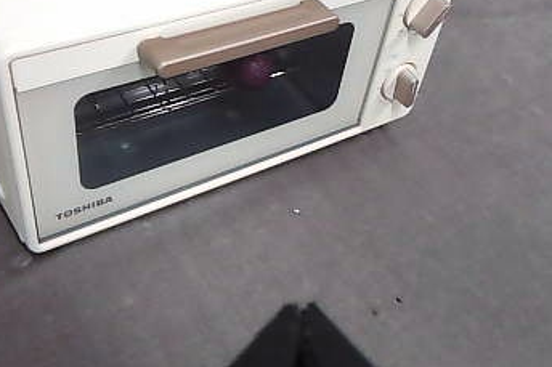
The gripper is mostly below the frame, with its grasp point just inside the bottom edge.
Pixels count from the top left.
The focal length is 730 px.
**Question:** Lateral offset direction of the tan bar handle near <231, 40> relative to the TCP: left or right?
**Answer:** left

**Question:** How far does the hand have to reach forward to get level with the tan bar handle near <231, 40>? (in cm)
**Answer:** about 34.5cm

